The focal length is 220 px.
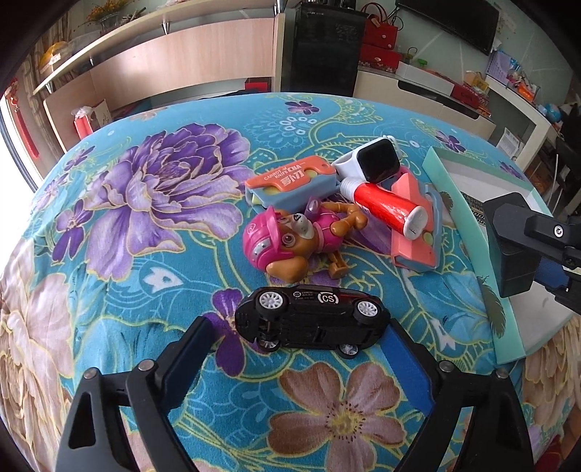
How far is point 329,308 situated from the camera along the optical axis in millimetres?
97

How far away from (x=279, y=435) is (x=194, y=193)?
0.590ft

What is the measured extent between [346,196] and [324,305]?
0.10m

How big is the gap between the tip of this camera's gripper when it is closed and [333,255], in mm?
43

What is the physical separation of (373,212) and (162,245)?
0.474ft

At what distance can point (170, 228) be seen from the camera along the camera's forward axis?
146mm

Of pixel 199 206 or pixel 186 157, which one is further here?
pixel 186 157

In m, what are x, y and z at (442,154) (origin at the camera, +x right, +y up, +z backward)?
(0.173, 0.119, -0.199)

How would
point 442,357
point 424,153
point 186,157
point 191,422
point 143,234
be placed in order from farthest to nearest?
point 424,153, point 186,157, point 143,234, point 442,357, point 191,422

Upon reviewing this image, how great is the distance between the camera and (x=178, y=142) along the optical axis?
205 millimetres

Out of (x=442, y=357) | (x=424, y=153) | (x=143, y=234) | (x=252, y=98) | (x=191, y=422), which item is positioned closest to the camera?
(x=191, y=422)

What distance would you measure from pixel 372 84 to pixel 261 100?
108.6 cm

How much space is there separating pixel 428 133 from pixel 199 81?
1299mm

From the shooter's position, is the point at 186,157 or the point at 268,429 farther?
the point at 186,157

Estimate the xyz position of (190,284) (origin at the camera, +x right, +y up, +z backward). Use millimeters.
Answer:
(-64, -17, -125)

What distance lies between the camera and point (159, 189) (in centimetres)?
16.5

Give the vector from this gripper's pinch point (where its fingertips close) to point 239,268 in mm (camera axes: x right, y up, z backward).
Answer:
(-34, 27, -4)

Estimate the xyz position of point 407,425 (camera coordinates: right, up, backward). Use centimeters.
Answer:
(6.4, -9.7, -8.8)

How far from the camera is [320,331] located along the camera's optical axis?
100 mm

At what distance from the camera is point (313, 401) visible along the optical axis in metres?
0.10

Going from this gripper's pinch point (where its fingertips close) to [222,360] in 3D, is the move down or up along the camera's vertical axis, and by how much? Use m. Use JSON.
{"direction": "down", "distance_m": 0.020}

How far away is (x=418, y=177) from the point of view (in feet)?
0.67

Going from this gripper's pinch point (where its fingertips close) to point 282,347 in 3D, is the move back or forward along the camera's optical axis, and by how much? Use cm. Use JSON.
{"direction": "back", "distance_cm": 2.1}

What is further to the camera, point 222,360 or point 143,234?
point 143,234

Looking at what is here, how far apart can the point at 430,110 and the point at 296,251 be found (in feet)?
5.11

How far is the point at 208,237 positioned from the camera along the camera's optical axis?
0.14 metres

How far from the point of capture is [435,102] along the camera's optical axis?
3.107 feet
